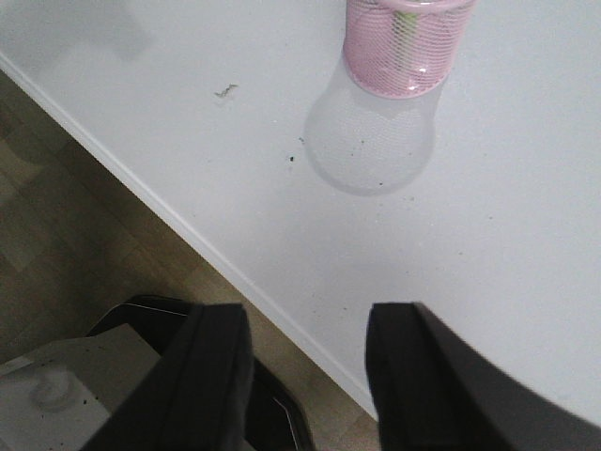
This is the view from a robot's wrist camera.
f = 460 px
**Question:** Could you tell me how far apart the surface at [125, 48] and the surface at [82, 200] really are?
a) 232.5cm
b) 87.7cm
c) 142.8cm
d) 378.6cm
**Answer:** b)

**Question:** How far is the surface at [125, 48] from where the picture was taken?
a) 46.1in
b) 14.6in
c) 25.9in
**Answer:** b)

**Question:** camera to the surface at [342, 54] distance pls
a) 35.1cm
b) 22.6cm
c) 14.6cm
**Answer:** a)

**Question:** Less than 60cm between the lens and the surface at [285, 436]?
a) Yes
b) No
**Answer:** b)

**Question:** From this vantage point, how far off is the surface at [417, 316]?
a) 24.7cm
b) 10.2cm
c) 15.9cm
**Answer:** b)

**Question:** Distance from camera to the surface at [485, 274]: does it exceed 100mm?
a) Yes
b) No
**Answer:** a)

